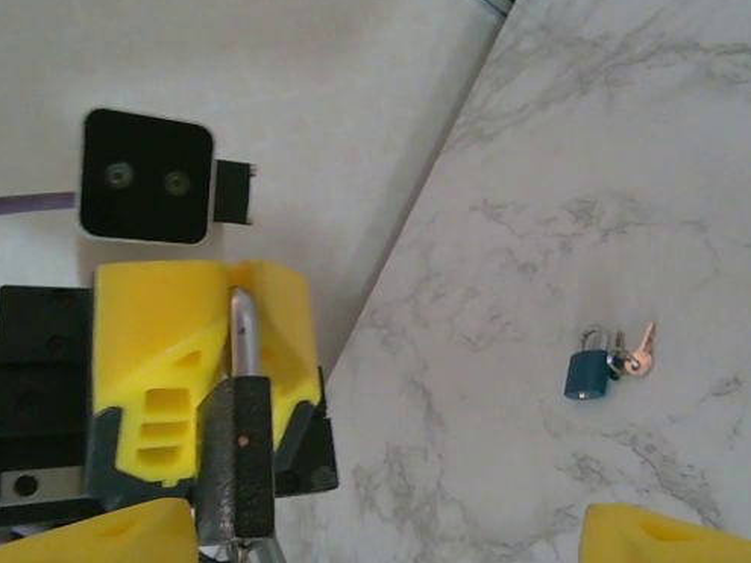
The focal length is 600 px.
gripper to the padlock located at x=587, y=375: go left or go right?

right

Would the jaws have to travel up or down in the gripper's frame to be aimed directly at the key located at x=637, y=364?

down

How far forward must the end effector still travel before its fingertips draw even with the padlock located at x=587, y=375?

about 20.4cm

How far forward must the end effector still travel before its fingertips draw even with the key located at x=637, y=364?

about 19.4cm

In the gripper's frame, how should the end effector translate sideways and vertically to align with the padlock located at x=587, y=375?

right 10.6cm / down 9.7cm

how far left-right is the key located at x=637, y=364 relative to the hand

right 12.7cm

